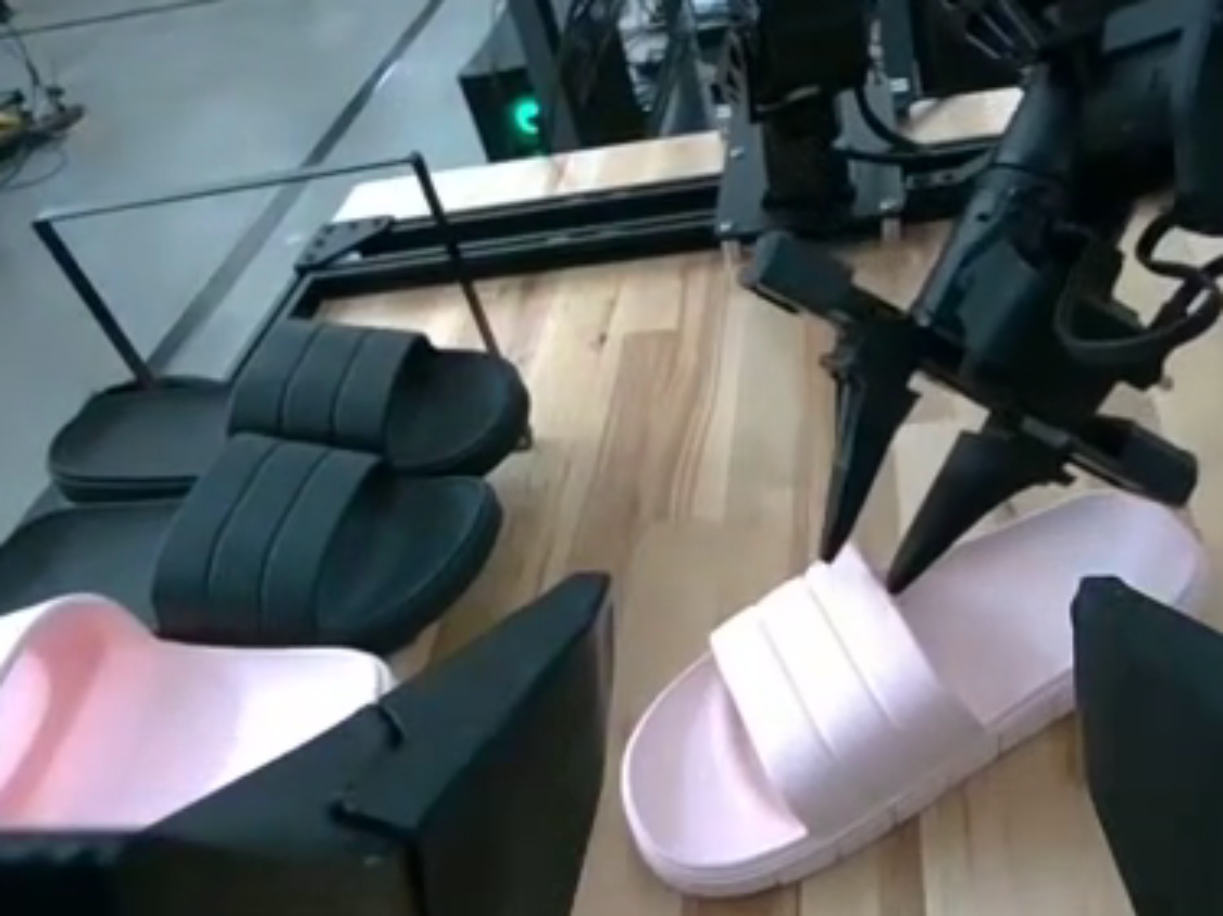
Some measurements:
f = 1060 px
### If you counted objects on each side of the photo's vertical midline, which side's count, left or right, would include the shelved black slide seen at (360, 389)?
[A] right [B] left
[B] left

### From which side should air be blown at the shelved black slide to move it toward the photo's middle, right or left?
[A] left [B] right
[A] left

